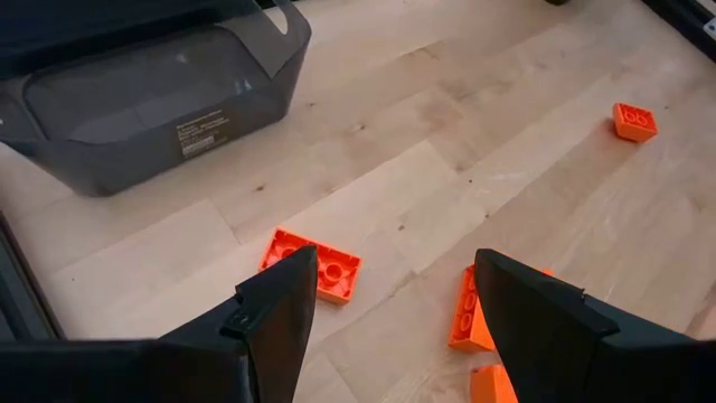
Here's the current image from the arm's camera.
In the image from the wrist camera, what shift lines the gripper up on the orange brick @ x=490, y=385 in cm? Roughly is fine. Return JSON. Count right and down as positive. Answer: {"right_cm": 8, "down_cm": 14}
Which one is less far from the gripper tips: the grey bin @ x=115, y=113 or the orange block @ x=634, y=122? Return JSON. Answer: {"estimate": "grey bin"}
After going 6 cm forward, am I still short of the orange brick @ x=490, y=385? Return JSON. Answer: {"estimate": true}
